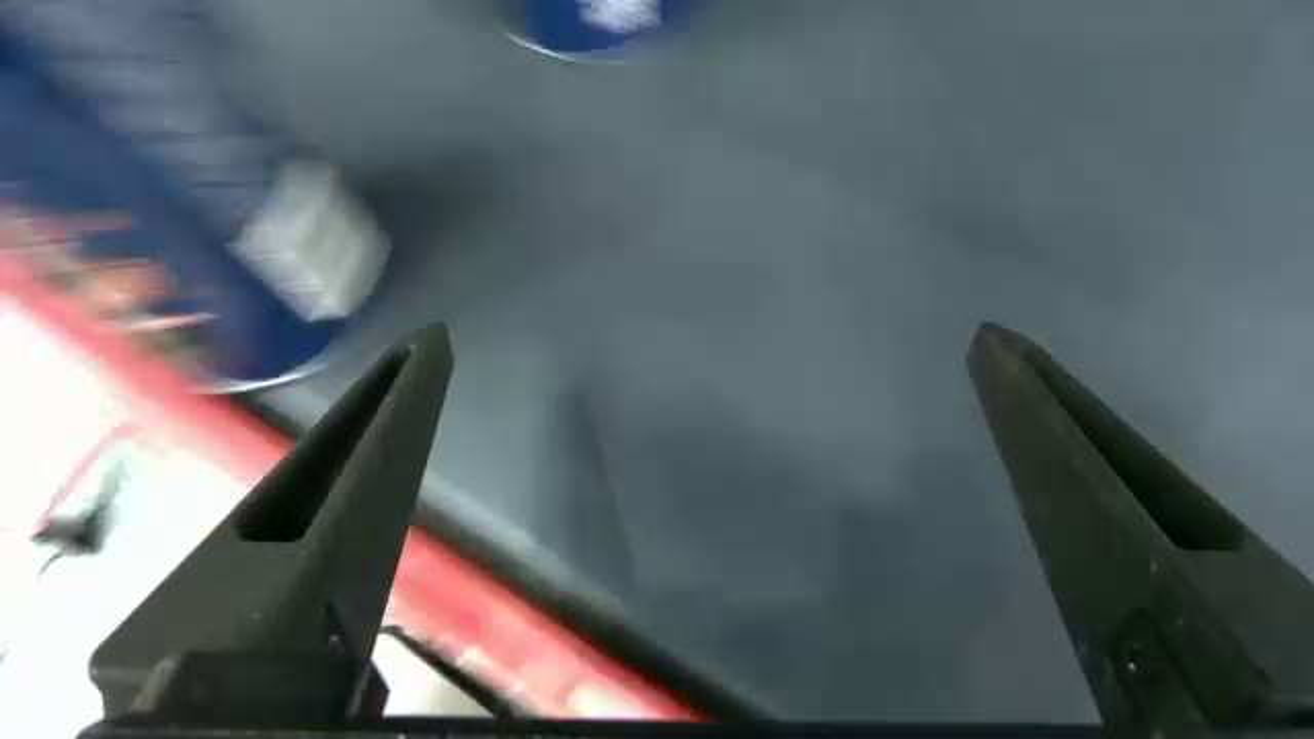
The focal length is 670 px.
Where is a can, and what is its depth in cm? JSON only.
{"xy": [577, 29], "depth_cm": 20.2}
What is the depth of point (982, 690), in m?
0.138
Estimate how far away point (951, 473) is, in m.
0.157
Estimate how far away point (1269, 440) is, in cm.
16.1
